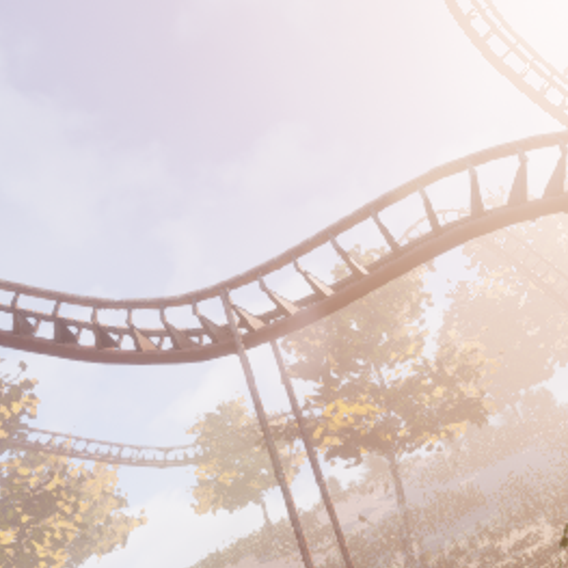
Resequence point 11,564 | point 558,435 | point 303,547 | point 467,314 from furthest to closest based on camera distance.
1. point 467,314
2. point 558,435
3. point 11,564
4. point 303,547

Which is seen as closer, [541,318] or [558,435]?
[558,435]

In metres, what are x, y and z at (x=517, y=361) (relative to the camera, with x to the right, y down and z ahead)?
(21.72, 7.10, 61.52)

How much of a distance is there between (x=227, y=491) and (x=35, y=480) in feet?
52.2

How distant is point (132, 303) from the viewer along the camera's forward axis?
49.3 feet

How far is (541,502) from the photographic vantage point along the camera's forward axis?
3469 cm

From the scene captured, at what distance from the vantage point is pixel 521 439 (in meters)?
62.1

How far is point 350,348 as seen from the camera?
3472cm

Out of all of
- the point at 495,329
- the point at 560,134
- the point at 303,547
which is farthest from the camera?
the point at 495,329

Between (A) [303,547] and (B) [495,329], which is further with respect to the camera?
(B) [495,329]

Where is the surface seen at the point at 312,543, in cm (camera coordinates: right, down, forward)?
(259, 1974, 5391)

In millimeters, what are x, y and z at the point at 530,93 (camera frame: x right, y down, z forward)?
(8540, -6516, 22543)

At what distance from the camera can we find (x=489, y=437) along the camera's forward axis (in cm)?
7047

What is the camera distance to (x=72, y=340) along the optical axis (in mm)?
16579

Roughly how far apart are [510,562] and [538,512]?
287 inches

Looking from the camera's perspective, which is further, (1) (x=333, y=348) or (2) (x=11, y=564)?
(2) (x=11, y=564)

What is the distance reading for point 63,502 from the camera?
39886mm

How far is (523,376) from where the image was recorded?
204 feet

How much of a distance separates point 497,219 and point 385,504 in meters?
49.7

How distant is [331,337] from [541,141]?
2324cm

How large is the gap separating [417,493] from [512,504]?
18.8 metres

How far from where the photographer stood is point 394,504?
57224mm

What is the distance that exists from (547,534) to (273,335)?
23.0 metres
